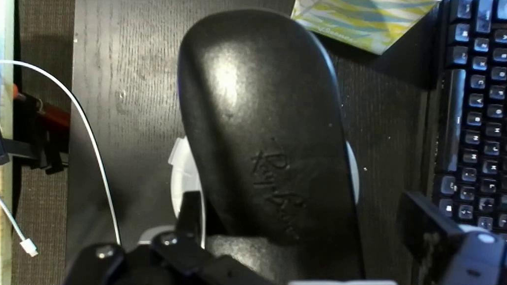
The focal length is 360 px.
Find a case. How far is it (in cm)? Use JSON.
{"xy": [261, 109], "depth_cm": 14.3}
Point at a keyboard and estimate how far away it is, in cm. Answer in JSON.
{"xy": [495, 115], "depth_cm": 36.5}
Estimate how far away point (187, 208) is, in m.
0.140
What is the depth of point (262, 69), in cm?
14.2
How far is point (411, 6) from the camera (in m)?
0.295
